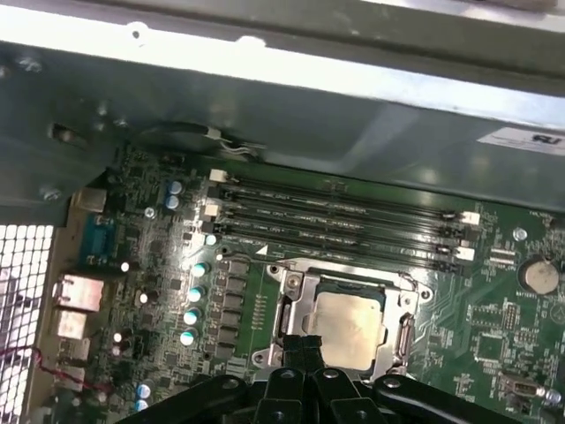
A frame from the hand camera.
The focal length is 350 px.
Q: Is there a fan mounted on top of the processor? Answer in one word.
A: No
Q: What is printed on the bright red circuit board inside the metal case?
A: The circuit board is green, not bright red.
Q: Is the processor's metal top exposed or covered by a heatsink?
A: The processor's metal top is exposed, with no heatsink over it.
Q: How far does the cpu @ (350,326) sit from the point at (503,247)? No need to be exact. Answer in a sentence.
A: The Euclidean distance from the point at (503,247) to the cpu @ (350,326) measures 107 mm.
